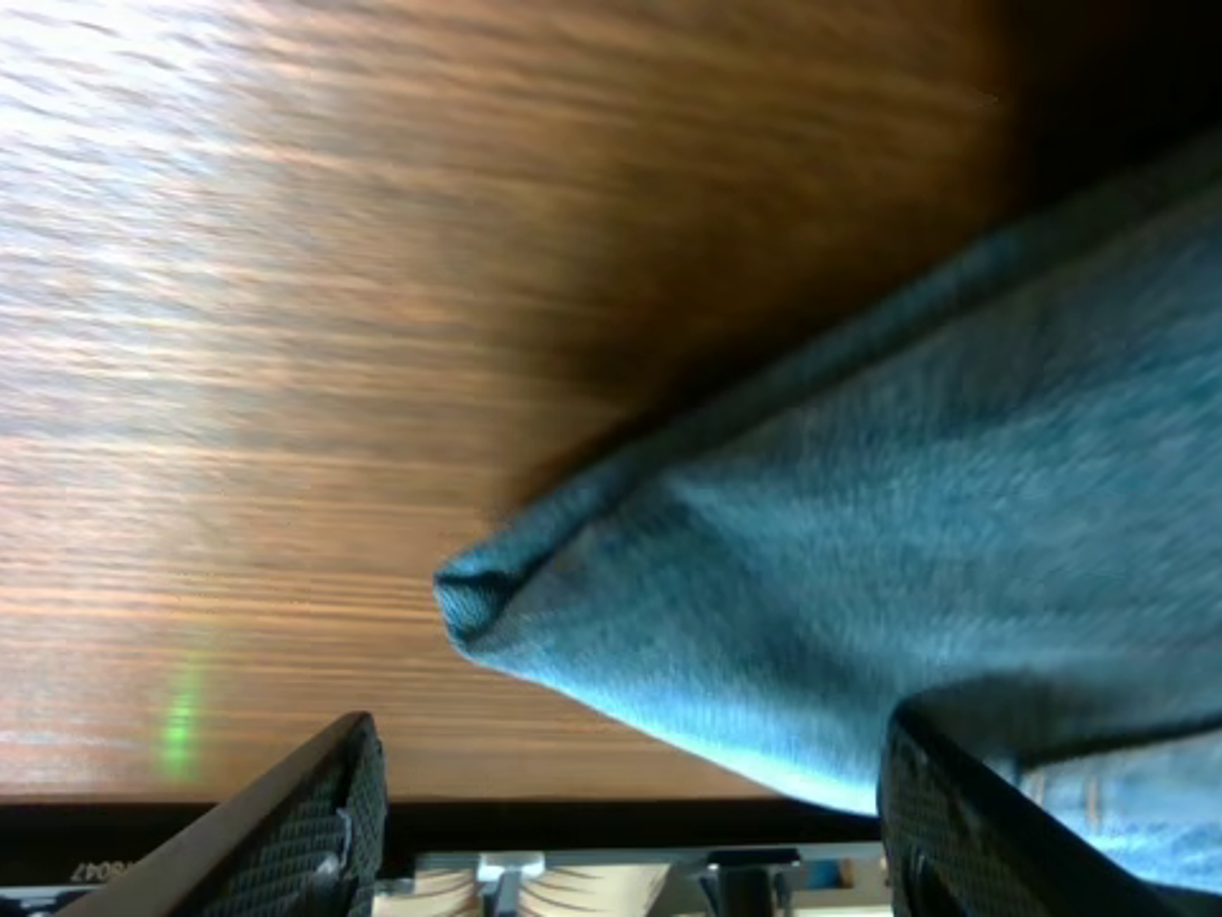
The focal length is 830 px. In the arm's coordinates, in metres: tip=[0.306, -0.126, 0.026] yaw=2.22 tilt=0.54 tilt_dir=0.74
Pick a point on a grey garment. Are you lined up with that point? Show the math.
Grey garment: at (1062, 510)
Where the gripper would land: (624, 575)
Offset right in the image ≈ 0.052 m
Offset up in the image ≈ 0.014 m
Image right, in the arm's axes = (cos(yaw), sin(yaw)) = (cos(2.22), sin(2.22)) = (-0.605, 0.797)
Image up, in the arm's axes = (-sin(yaw), cos(yaw)) = (-0.797, -0.605)
Move = offset right * image right + offset up * image up = 0.052 * (-0.605, 0.797) + 0.014 * (-0.797, -0.605) = (-0.043, 0.033) m
Target = tip + move = (0.306, -0.126) + (-0.043, 0.033) = (0.263, -0.093) m
Distance to move = sqrt((-0.043)^2 + 0.033^2) = 0.054 m
Lined up (within 0.02 m)? 0.054 >= 0.02, so no
